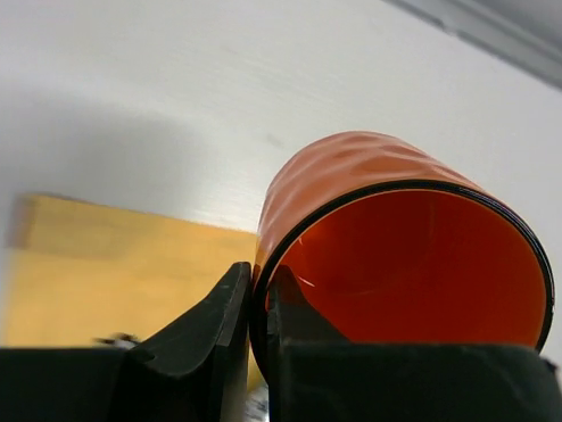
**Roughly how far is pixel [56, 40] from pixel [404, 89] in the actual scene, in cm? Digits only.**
31.2

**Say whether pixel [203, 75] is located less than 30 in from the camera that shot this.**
Yes

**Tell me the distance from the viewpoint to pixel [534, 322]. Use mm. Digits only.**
131

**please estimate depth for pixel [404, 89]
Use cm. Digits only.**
44.7

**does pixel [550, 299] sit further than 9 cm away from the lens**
Yes

